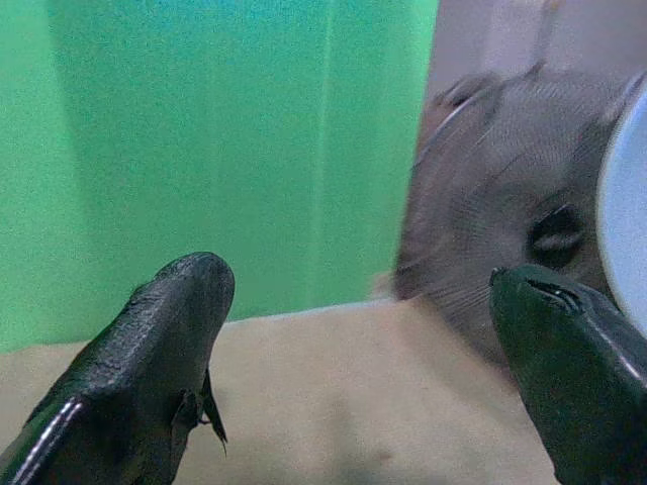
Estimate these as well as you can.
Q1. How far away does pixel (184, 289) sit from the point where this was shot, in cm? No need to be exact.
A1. 8 cm.

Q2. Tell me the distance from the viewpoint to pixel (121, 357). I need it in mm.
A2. 61 mm.

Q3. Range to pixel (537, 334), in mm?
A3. 81 mm.

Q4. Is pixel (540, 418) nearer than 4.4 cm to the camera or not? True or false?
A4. False.

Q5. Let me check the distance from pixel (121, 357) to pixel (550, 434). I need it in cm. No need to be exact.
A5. 8 cm.

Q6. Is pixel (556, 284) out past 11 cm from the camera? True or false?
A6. False.

